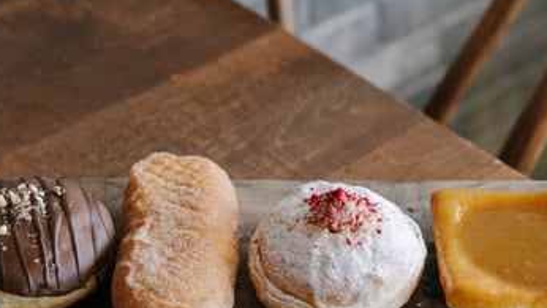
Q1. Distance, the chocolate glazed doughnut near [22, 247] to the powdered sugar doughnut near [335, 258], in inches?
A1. 6.4

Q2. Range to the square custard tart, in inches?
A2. 35.7

